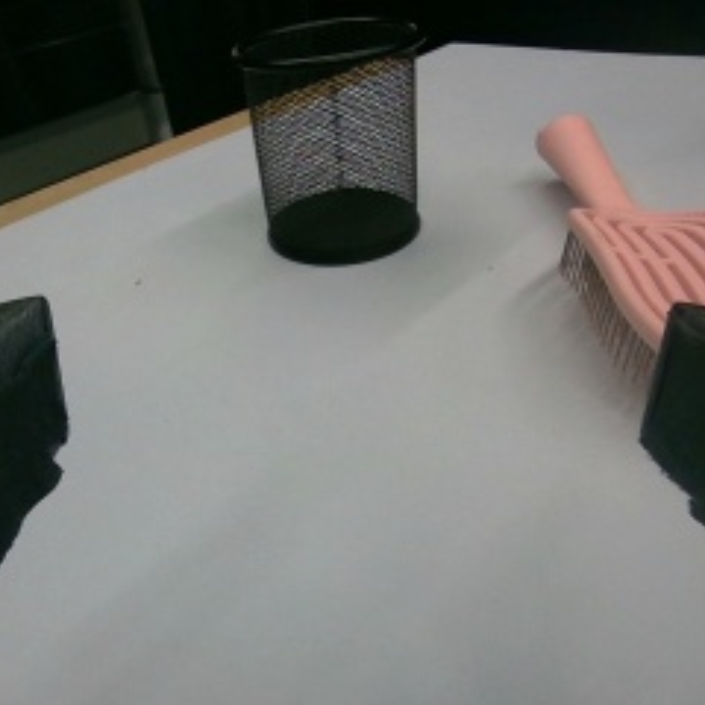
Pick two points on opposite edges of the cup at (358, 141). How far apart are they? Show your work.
True span ~ 7.6 cm
Opposite edges: (257, 141), (415, 141)
Span in the image = 415 - 257 = 158 px
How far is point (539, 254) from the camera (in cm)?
31.1
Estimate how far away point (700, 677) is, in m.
0.148
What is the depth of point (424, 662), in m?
0.158
